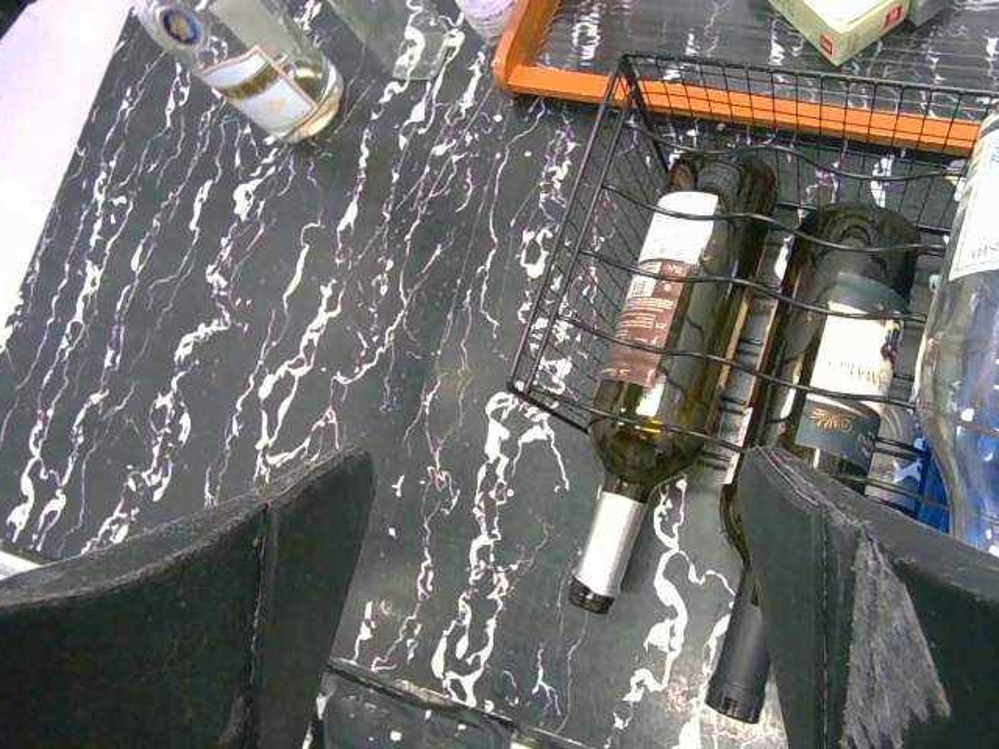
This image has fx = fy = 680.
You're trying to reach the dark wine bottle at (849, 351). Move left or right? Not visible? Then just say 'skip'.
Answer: Right.
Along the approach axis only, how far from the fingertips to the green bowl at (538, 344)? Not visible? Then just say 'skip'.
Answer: skip
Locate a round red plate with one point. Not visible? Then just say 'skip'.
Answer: skip
